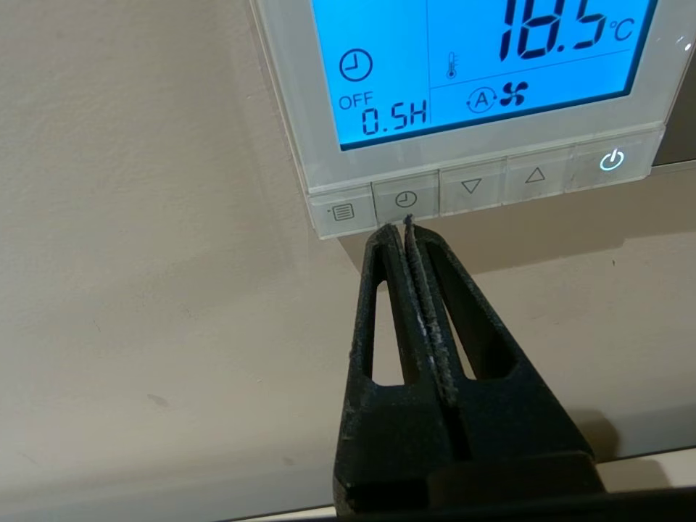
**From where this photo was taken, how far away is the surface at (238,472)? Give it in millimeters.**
271mm.

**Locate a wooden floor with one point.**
Can't see any wooden floor.

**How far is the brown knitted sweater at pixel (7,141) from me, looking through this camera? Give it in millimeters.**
Brown knitted sweater not found.

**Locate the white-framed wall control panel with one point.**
(672,43)

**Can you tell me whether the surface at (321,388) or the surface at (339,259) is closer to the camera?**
The surface at (339,259).

